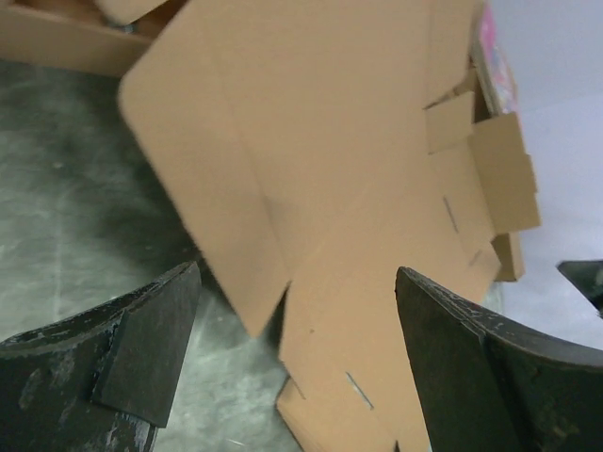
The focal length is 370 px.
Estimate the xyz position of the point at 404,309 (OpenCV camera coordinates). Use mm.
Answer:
(41, 31, 143)

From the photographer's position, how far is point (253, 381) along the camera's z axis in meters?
0.249

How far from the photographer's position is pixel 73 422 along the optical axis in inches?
2.76

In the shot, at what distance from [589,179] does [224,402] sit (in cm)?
86.1

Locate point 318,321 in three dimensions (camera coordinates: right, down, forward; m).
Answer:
(0.015, 0.076, 0.300)

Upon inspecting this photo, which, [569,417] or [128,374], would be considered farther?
[128,374]

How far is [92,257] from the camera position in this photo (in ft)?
0.599

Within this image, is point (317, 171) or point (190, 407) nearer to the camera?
point (190, 407)

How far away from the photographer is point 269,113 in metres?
0.199

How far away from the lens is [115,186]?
195 mm

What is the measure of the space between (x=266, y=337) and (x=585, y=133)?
0.864m

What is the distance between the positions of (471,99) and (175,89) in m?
0.366

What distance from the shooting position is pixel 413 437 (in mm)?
405

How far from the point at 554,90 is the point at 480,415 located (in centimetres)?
93.7

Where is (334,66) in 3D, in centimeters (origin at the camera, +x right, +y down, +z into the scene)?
(2.2, -10.6, 24.0)

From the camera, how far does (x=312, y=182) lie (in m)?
0.255

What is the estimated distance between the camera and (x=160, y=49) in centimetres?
13.0

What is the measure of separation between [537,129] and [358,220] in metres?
0.750

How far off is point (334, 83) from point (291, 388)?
0.719ft

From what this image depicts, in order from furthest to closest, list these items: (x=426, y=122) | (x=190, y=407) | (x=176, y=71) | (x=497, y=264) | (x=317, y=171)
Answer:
(x=497, y=264), (x=426, y=122), (x=317, y=171), (x=190, y=407), (x=176, y=71)

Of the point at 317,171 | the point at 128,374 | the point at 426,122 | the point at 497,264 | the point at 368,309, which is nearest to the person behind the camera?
the point at 128,374

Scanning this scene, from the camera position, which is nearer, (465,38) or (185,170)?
(185,170)

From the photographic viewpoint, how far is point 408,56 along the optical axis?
32.4 cm
